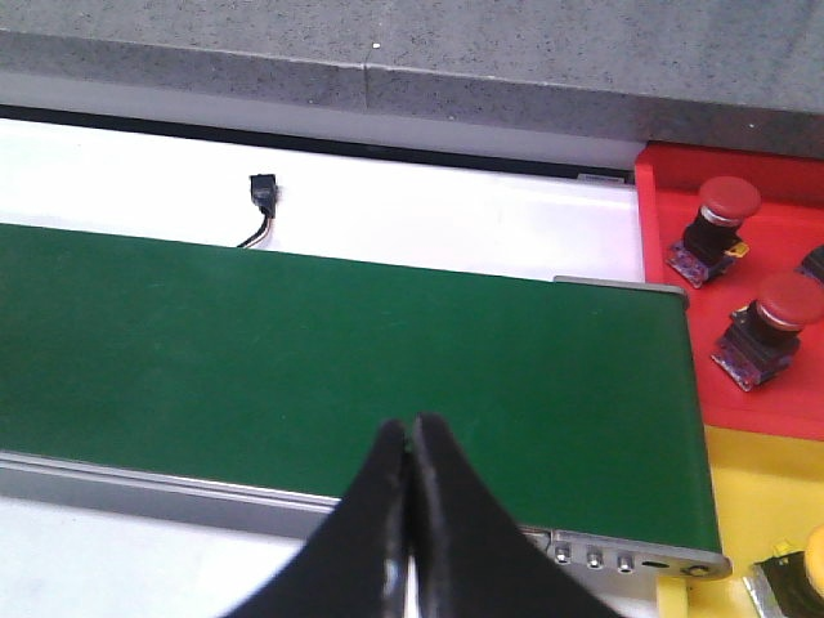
distance left right from fingers to the red button @ (x=728, y=196)? Right 20 cm
With 20 cm more along my pointing direction, would I still be short of the red button @ (x=728, y=196)? Yes
up or down, gripper frame, gripper line to the yellow button @ (x=814, y=554), how far Down 13 cm
Sideways move to line up with the yellow button @ (x=814, y=554), please. Right 17 cm
Figure out the distance from the fingertips to the red tray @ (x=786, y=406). About 37 cm
Along the approach direction, how far must the gripper still advance to reach the yellow button @ (x=814, y=554)? About 12 cm
